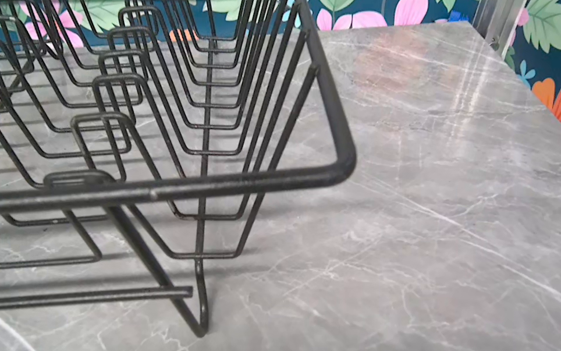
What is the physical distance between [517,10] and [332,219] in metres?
0.343

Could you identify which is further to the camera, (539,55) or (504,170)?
(539,55)

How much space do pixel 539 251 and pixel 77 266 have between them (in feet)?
0.861

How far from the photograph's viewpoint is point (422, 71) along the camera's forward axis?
36.1 centimetres

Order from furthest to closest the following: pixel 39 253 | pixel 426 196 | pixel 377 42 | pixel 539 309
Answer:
pixel 377 42 > pixel 426 196 > pixel 39 253 > pixel 539 309

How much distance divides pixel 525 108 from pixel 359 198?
0.558 ft

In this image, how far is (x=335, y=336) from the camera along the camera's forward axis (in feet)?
0.610

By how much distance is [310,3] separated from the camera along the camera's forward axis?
17.28 inches

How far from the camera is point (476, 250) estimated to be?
0.222m

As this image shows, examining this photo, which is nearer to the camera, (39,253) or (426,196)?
(39,253)

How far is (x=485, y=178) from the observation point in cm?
26.4

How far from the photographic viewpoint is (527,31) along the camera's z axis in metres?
0.432

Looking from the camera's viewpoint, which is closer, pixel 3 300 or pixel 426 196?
pixel 3 300

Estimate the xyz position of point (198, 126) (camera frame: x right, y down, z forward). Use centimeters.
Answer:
(-6.1, -3.3, 30.0)

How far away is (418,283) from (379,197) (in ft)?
0.205

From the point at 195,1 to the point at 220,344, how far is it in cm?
34.9

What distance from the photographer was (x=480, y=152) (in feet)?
0.929

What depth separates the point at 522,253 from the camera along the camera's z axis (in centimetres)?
22.1

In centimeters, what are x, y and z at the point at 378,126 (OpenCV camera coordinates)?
(7.6, -3.3, 30.6)

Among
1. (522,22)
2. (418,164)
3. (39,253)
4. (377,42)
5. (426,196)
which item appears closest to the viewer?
(39,253)

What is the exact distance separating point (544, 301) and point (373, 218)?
9.7 centimetres

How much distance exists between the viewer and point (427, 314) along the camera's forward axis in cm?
19.4

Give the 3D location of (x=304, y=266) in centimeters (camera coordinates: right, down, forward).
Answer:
(1.4, 4.9, 21.5)
